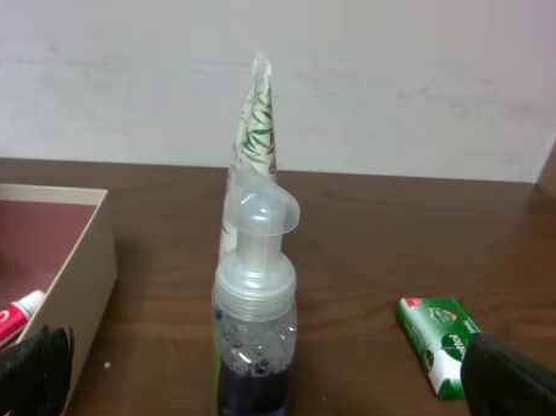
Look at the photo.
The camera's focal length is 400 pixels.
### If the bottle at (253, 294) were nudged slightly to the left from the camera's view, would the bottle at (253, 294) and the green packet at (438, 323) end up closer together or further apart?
further apart

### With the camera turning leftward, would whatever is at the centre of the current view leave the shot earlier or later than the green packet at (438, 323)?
later

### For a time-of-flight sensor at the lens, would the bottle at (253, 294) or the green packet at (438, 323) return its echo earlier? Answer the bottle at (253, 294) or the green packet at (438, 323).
the bottle

